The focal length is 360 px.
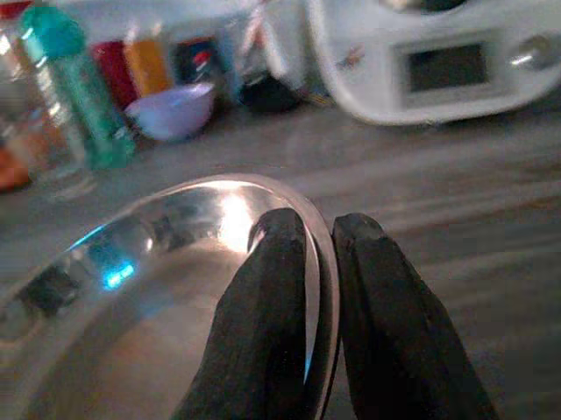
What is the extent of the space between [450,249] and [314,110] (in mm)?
352

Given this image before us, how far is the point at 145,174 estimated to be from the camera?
0.433 m

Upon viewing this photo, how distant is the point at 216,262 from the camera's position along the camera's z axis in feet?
0.570

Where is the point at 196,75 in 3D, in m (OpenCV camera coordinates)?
(-0.147, -0.226, 0.612)

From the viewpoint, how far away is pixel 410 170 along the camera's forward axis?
0.311 m

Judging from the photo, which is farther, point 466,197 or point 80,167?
point 80,167

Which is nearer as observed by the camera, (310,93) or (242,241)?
(242,241)

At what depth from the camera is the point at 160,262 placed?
7.20 inches

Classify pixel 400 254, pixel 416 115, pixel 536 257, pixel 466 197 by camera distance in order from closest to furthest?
1. pixel 400 254
2. pixel 536 257
3. pixel 466 197
4. pixel 416 115

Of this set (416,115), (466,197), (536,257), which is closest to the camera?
(536,257)

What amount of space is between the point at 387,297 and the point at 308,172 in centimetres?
28.6

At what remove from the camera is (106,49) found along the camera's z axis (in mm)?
587

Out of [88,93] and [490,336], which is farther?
[88,93]

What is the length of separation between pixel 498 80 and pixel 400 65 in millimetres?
99

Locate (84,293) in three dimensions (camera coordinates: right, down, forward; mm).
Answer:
(-99, 44, 176)

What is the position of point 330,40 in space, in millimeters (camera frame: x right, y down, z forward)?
(58, -193, 412)

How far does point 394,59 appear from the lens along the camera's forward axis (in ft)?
1.274

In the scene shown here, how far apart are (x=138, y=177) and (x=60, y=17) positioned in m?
0.224

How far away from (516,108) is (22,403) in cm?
46.9

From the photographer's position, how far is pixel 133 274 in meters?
0.182

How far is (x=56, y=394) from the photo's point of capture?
14.7 cm

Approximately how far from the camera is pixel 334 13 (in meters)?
0.416

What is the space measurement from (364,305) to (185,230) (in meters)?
0.131
